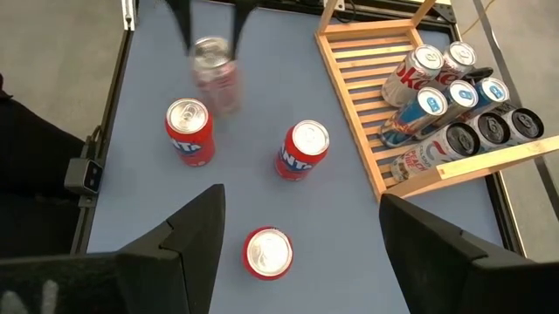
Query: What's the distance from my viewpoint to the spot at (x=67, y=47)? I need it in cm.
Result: 136.3 centimetres
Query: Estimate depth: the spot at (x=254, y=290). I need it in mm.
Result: 430 millimetres
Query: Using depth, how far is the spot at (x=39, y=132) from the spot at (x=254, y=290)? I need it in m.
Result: 0.576 metres
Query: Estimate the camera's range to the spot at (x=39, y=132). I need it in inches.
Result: 24.1 inches
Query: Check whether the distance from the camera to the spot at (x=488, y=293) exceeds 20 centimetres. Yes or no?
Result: no
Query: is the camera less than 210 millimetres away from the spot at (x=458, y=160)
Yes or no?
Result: no
